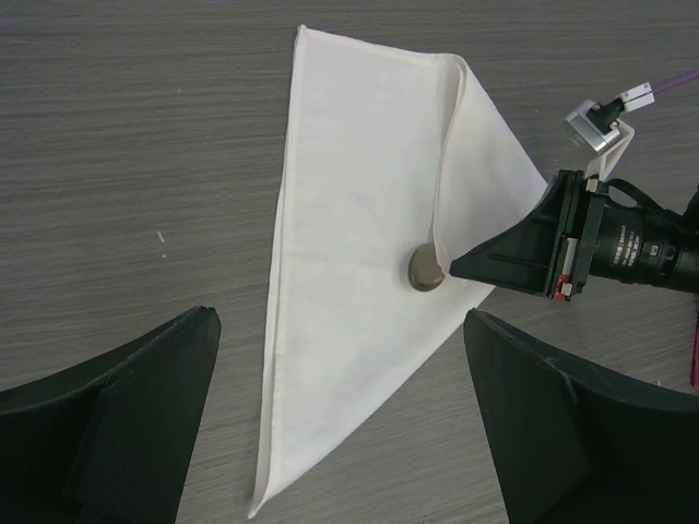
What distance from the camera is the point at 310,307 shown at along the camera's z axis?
0.403 meters

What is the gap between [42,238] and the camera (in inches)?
14.11

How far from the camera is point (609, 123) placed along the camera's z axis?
319 millimetres

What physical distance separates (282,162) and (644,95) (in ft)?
0.992

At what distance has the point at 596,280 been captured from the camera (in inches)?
19.19

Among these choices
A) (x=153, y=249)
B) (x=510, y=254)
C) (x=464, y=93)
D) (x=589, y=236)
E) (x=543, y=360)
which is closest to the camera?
(x=543, y=360)

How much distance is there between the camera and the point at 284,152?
1.389 ft

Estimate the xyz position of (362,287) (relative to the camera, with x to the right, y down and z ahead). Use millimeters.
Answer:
(11, 23, 418)

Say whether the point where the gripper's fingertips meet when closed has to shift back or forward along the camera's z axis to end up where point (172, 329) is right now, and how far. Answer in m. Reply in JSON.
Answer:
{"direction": "back", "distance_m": 0.033}

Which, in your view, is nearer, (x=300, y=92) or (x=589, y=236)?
(x=589, y=236)

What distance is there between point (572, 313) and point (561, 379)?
440 mm

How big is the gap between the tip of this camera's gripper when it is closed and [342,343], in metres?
0.261

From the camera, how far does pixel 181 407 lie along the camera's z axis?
115 mm

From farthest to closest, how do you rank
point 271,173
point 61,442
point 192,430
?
point 271,173
point 192,430
point 61,442

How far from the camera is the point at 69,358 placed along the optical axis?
34.8 cm

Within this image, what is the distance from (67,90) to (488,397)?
0.442 meters

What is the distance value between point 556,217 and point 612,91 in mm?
335

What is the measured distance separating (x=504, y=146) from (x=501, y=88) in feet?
0.245

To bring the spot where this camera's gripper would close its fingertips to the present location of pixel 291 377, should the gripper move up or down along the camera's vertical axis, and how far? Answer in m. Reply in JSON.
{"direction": "down", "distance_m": 0.084}

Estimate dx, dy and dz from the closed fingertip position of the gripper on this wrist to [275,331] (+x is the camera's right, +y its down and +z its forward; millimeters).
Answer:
(-65, 43, 242)

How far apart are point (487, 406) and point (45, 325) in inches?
14.39

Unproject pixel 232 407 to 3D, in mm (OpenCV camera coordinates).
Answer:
(-103, 125, 371)

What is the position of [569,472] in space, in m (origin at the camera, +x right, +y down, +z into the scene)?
(0.041, 0.039, 0.080)

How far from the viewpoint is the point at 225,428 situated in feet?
1.203

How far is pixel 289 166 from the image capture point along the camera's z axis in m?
0.421

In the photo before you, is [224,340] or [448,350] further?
[448,350]

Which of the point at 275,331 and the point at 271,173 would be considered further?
the point at 271,173
